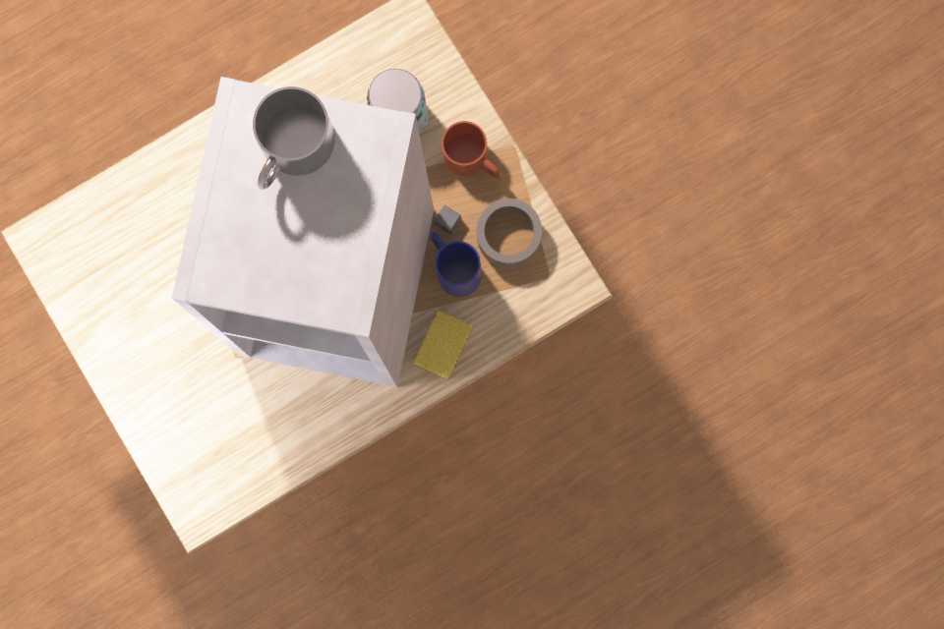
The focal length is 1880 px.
### Depth estimate for the sponge @ <442, 344>, please.
9.4 feet

### Depth estimate for the mug @ <292, 134>, please.
7.6 feet

### Depth estimate for pixel <97, 141>, please.
11.8 feet

### Depth estimate for pixel <208, 276>, please.
7.6 feet

### Depth estimate for pixel <259, 544>, please.
11.5 feet

### Depth estimate for pixel <268, 156>, please.
7.4 feet

### For the log: distance between pixel <242, 222> and the mug @ <292, 134>?
0.4 feet

### Distance of pixel <144, 270> from the lens?
9.6 feet

